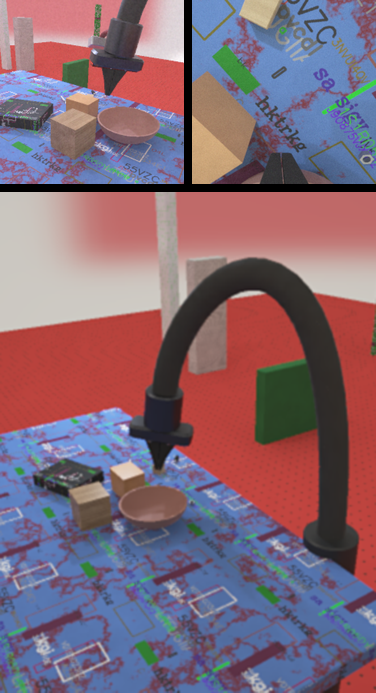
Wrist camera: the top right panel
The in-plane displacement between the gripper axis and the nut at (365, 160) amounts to 3.0 in right and 1.7 in down.
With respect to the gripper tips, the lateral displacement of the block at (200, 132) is 2.0 in left.
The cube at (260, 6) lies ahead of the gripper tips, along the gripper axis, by 1.6 in.
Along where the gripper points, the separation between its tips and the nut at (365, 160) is 1.4 in.
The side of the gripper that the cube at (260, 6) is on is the left.
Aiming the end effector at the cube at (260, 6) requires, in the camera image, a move up.
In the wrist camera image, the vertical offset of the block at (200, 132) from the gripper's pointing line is 0.4 in up.
